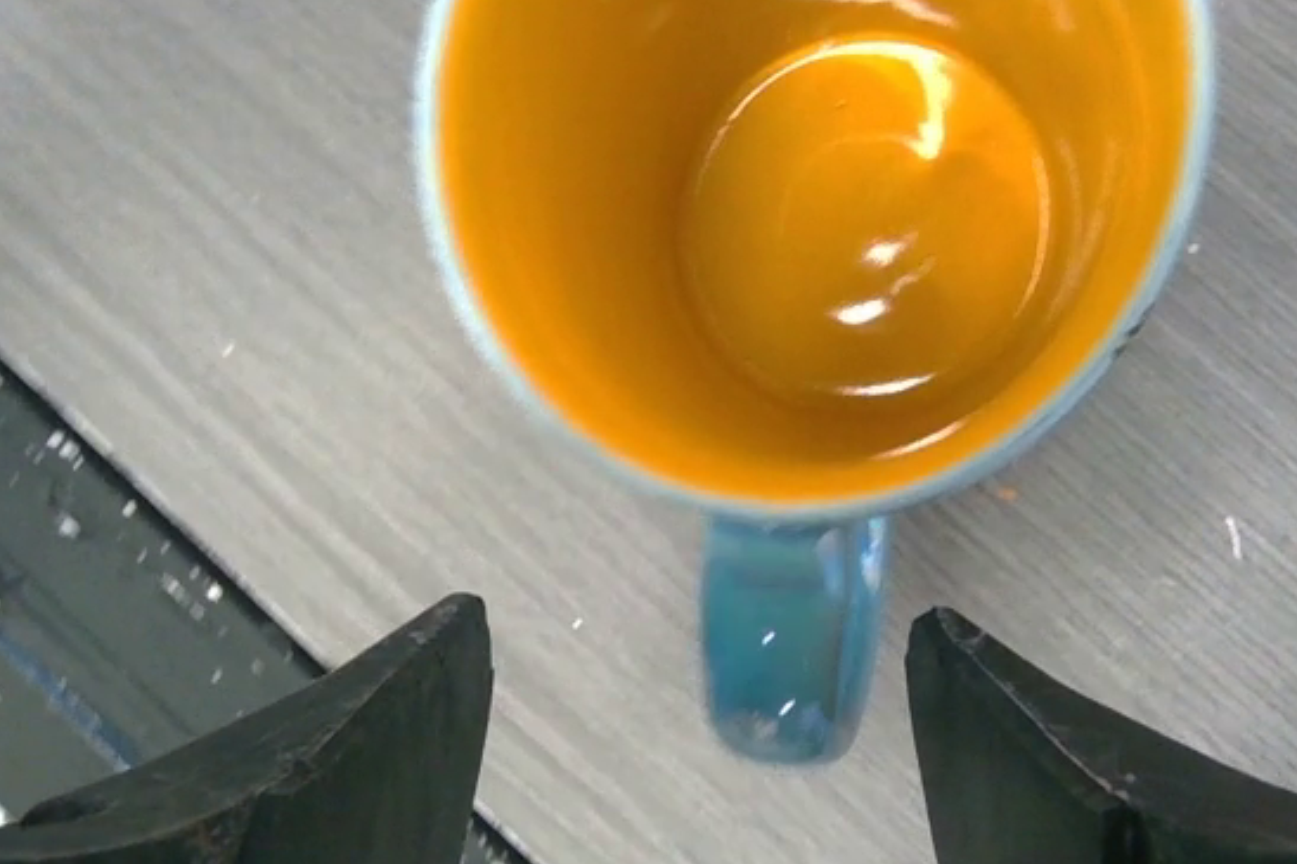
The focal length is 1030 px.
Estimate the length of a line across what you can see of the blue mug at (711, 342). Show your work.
Actual span ≈ 7.2 cm
Edges: (472, 342), (1125, 342)
Span in the image = 1125 − 472 = 653 px
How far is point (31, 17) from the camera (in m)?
0.26
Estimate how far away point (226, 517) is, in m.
0.27
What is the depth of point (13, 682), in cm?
29.0
